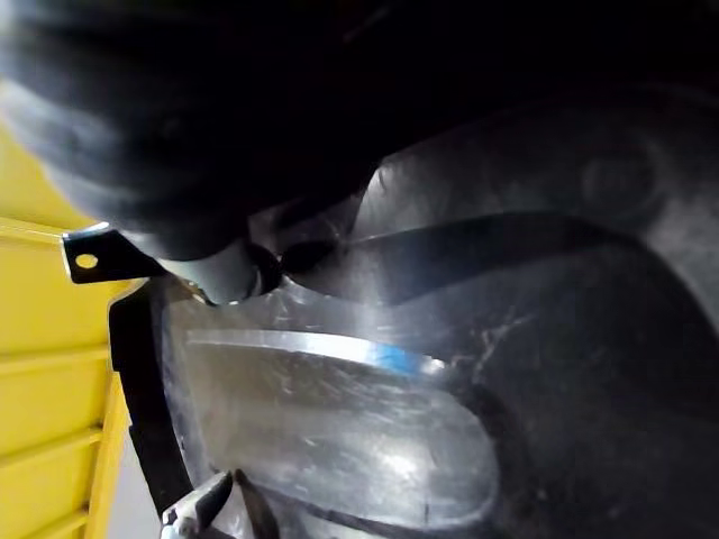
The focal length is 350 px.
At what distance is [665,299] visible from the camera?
75mm

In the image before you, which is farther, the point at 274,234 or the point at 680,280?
the point at 274,234

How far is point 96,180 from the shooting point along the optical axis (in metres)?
0.063

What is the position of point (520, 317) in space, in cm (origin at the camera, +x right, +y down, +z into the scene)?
(4.6, 0.8, 9.1)

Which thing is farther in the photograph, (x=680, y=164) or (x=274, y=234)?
(x=274, y=234)

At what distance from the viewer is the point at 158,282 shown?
171mm

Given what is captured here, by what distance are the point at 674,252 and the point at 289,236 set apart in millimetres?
95

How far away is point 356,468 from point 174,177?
0.105 meters

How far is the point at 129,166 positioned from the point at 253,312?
0.250 feet

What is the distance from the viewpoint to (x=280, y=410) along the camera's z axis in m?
0.135

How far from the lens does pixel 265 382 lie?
135 mm

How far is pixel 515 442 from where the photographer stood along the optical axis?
0.299 feet

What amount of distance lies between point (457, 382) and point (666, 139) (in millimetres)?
72

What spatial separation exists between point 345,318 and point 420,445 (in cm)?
4.4

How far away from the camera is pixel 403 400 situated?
108mm

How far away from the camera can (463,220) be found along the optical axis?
92 millimetres

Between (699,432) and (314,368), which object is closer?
(699,432)

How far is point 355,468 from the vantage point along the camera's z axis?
0.120m

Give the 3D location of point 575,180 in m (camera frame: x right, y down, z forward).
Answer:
(0.052, -0.024, 0.080)

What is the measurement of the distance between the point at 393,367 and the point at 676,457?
65 mm

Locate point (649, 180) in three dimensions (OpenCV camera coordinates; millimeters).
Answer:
(65, -22, 74)
